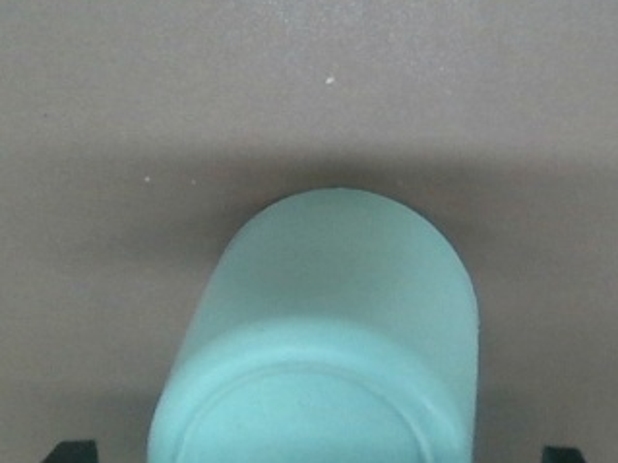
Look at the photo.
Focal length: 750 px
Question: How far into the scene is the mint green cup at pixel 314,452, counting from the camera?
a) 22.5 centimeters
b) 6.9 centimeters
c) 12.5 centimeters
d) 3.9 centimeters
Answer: c

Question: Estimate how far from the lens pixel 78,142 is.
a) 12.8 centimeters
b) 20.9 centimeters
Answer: b

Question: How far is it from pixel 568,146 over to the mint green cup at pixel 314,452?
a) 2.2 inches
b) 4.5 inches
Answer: b

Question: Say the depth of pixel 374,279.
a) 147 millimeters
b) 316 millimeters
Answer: a

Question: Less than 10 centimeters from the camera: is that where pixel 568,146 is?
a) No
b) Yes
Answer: a

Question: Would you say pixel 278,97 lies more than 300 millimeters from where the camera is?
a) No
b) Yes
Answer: a

